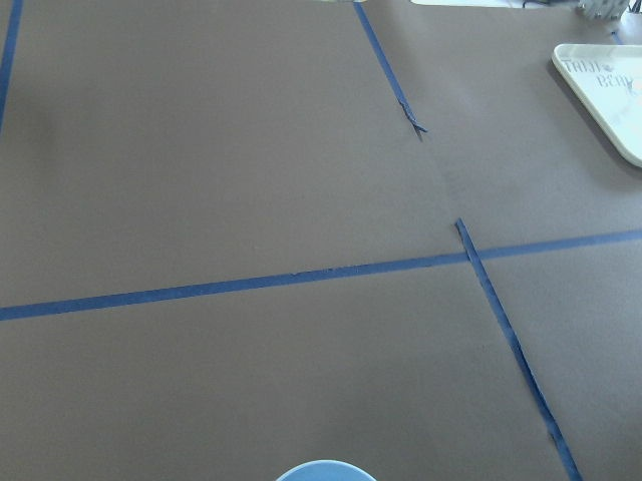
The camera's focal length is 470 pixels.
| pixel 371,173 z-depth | 46 cm |
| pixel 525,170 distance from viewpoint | 50 cm |
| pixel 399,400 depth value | 34 cm |
